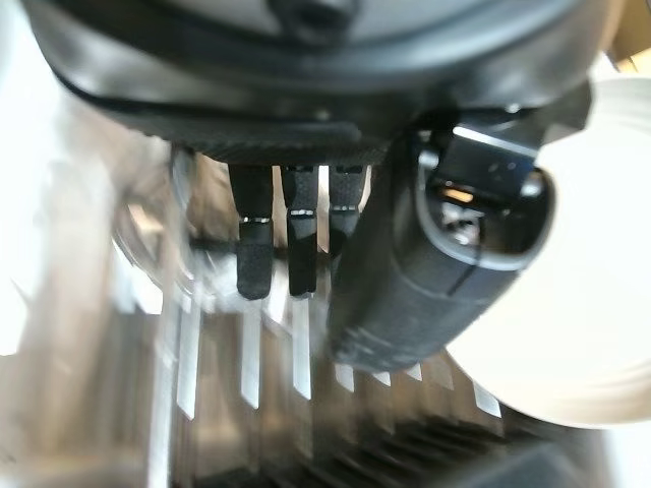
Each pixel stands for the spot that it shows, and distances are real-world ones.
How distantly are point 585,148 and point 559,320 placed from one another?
122 millimetres

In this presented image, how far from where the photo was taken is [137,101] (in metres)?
0.050

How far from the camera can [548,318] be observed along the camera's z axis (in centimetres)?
20.3

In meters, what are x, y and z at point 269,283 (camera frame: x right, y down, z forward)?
(-0.033, 0.012, 0.148)

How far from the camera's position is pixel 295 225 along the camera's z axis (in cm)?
15.2

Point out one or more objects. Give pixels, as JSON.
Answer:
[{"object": "plate", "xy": [580, 306]}]

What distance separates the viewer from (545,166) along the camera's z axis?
205mm

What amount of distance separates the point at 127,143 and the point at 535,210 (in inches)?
8.09

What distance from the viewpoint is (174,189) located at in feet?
0.575

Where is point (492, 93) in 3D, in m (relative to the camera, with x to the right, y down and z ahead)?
(0.023, -0.025, 0.046)

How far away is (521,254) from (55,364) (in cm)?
18.2

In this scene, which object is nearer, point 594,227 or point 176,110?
point 176,110

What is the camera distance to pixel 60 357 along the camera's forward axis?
0.137 m

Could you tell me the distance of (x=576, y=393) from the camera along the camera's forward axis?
7.52 inches

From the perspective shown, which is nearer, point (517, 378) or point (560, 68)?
point (560, 68)

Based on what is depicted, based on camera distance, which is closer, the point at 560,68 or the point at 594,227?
the point at 560,68

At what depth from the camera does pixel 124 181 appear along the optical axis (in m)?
0.171

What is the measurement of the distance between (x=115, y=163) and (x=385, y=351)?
0.183m
